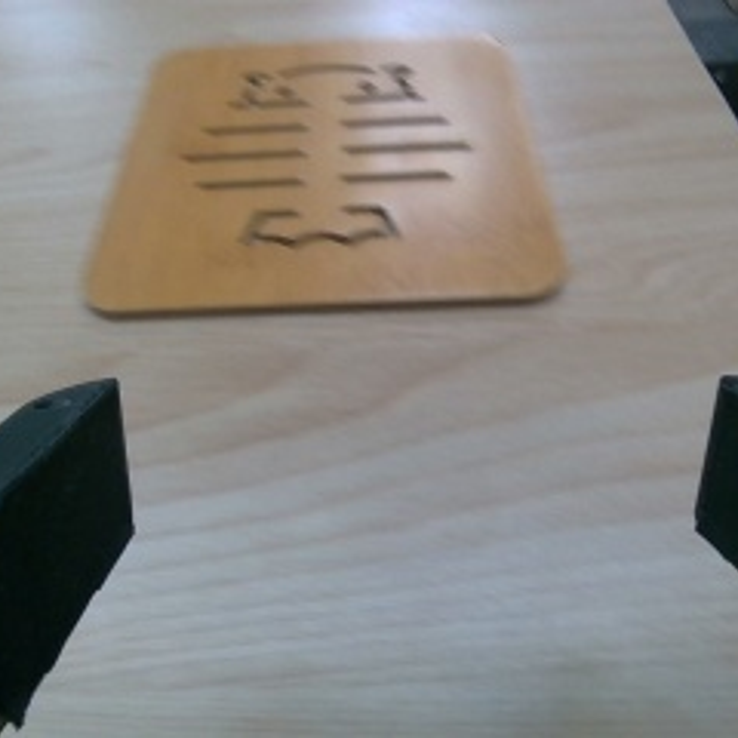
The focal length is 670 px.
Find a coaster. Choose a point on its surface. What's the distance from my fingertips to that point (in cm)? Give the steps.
Where the fingertips would meet: pixel (411, 407), depth ≈ 11.2 cm
Coaster: pixel (330, 182), depth ≈ 21.6 cm
Ahead = object depth - fingertip depth = 21.6 - 11.2 = 10.4 cm
Right of the fingertips ≈ -1.8 cm
Down from the fingertips ≈ -6.6 cm
Total distance = √(ahead² + right² + down²) = √(10.4² + (-1.8)² + (-6.6)²) = 12.4 cm
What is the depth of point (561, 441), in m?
0.16
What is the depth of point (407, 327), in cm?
18.4
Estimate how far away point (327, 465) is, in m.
0.16
